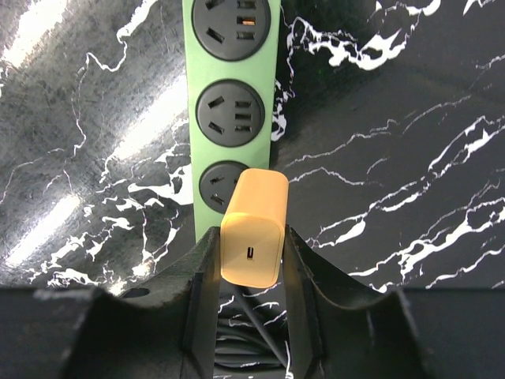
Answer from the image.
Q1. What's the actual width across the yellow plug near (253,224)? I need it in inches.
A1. Approx. 1.0 inches

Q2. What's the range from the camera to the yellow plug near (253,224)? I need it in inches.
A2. Approx. 4.9 inches

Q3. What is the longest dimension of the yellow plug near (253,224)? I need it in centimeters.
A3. Approx. 5.8 centimeters

